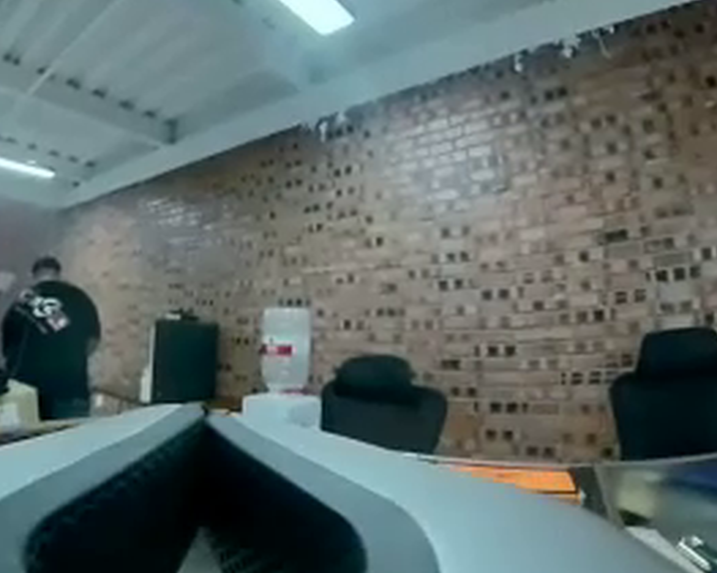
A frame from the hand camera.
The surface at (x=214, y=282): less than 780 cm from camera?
yes
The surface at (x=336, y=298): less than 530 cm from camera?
yes
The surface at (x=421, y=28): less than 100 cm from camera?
no
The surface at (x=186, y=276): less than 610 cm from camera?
yes
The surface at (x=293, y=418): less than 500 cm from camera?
yes
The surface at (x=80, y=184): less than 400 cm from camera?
no
